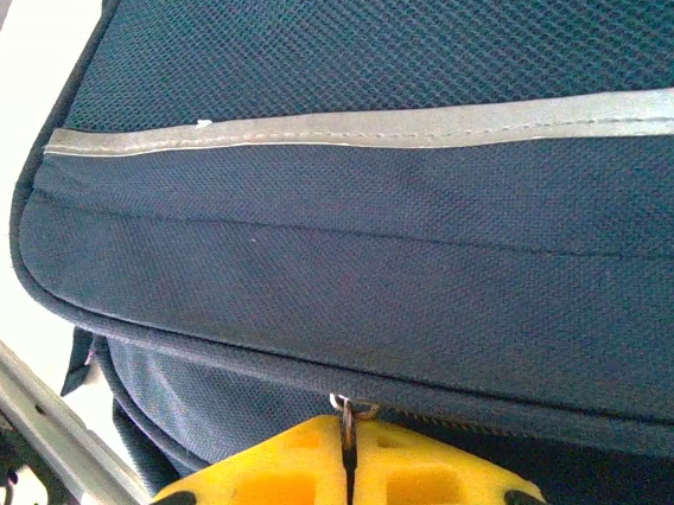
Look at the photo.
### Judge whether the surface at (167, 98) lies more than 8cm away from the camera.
yes

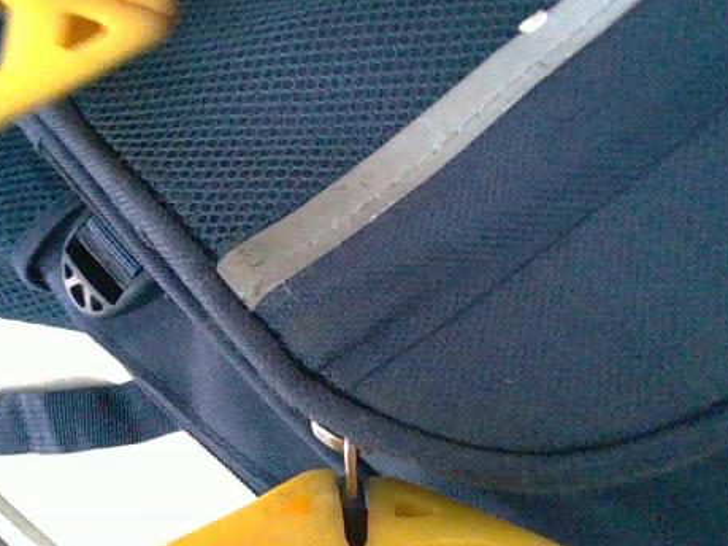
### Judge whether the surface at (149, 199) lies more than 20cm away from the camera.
no

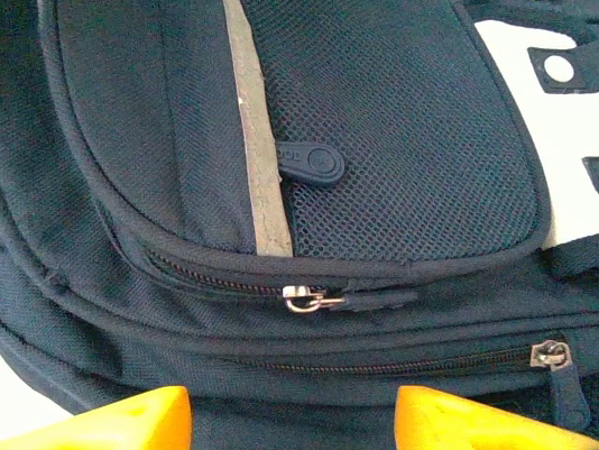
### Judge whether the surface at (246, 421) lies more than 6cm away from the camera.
yes

